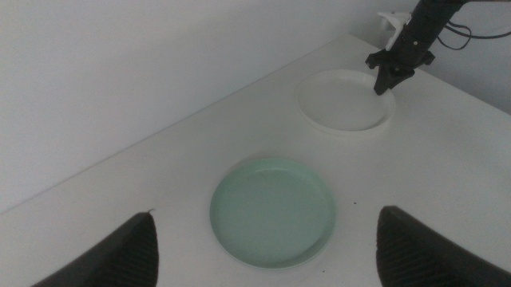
50 cm forward along the gripper axis — would that still leave it short of the green bowl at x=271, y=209?
(A) Yes
(B) No
(B)
left or right of the gripper, the green bowl?
(A) right
(B) left
(A)
